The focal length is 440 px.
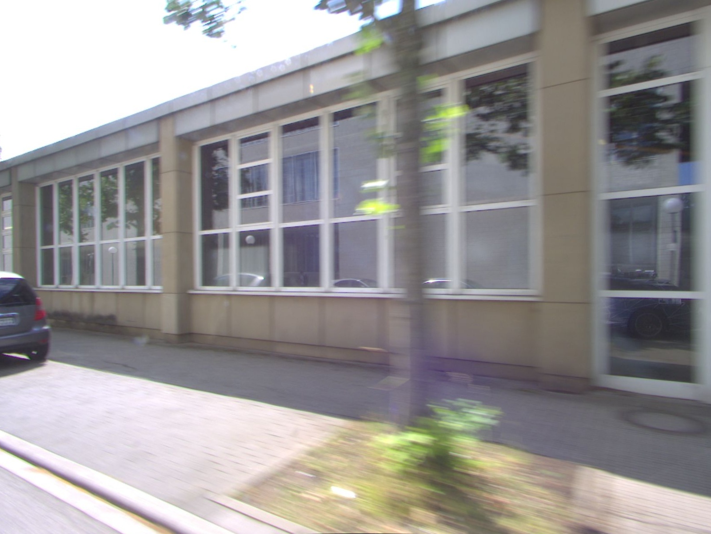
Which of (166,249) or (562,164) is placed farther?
(166,249)

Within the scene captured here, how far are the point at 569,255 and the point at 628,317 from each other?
1703mm

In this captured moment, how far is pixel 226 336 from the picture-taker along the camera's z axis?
8.85 metres

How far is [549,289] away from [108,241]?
11.0 metres

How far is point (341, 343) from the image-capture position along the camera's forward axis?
723cm

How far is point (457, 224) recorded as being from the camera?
6.28m

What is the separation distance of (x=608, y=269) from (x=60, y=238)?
14258 mm

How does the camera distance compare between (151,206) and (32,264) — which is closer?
(151,206)

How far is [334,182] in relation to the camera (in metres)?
7.61

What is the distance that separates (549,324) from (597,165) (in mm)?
1926

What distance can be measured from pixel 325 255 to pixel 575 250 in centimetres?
397

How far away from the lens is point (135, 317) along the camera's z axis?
420 inches

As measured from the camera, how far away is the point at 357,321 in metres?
7.08

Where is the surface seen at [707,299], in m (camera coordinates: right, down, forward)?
(3.89, 0.35, 4.77)

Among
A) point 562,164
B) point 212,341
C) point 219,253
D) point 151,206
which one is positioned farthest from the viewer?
point 151,206

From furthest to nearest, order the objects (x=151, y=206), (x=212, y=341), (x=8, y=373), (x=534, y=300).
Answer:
(x=151, y=206) → (x=212, y=341) → (x=8, y=373) → (x=534, y=300)

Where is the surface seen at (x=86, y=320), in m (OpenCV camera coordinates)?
(-7.29, 1.40, 11.89)

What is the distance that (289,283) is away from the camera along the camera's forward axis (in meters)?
9.09

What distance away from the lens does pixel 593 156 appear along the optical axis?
499cm

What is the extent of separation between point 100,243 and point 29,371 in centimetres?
566

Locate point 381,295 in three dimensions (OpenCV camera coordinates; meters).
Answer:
(0.41, 0.43, 6.80)

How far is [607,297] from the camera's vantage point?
531 centimetres

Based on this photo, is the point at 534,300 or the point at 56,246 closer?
the point at 534,300
